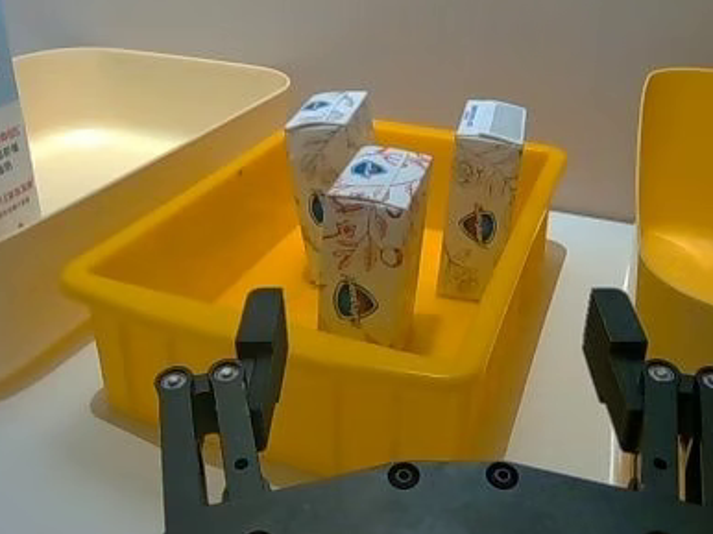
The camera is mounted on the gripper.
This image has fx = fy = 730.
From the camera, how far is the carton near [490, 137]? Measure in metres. 0.37 m from the camera.
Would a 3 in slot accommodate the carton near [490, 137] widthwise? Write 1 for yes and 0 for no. 1
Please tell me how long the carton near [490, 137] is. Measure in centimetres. around 11 cm
